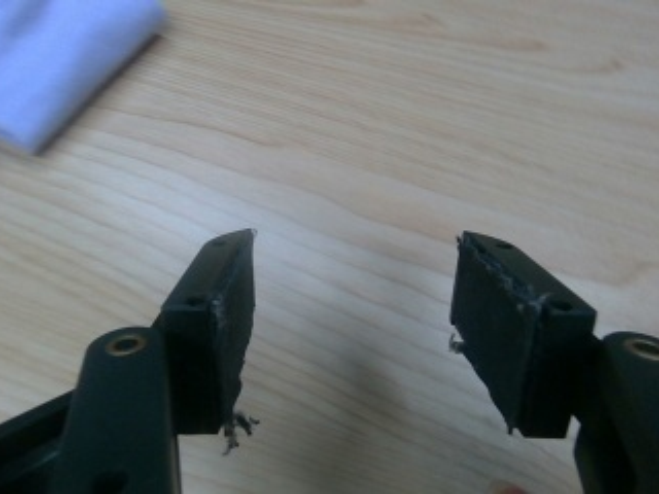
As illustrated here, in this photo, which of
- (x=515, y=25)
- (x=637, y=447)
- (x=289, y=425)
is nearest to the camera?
(x=637, y=447)

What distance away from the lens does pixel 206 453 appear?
0.397ft

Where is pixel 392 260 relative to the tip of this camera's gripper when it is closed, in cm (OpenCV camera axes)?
(1.7, -0.2, 3.8)

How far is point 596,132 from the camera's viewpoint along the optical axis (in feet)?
0.596

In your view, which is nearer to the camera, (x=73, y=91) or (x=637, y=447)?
(x=637, y=447)

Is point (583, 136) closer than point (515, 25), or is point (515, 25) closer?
point (583, 136)

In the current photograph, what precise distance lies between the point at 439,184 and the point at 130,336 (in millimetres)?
126

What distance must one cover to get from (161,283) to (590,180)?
0.519 ft

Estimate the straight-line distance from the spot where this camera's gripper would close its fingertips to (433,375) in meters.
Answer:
0.047

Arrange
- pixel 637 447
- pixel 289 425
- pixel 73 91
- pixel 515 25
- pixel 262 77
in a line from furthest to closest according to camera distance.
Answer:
1. pixel 515 25
2. pixel 262 77
3. pixel 73 91
4. pixel 289 425
5. pixel 637 447

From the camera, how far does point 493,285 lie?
0.278ft

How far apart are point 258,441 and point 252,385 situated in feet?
0.050

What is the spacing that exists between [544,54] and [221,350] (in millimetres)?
200

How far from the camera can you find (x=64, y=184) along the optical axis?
0.523 feet

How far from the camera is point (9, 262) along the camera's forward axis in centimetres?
14.4

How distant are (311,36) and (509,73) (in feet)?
0.289

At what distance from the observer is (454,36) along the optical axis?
0.675 feet

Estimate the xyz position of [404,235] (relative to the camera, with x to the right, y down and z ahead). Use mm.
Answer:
(26, -4, 156)

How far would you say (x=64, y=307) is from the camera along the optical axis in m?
0.138

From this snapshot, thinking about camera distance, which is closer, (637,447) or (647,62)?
(637,447)

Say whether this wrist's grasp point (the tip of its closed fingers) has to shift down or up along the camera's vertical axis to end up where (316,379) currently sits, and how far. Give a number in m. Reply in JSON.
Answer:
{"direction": "down", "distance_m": 0.033}

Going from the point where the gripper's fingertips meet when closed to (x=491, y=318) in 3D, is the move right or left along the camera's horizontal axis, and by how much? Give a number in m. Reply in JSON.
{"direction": "right", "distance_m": 0.026}

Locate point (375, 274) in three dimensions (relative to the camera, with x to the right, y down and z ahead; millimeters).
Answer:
(15, 9, 148)

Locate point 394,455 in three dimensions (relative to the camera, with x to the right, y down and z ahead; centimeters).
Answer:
(1.8, 5.7, 12.3)

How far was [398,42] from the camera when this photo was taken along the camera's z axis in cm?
20.2

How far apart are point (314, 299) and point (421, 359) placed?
3.7cm

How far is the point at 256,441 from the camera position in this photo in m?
0.123
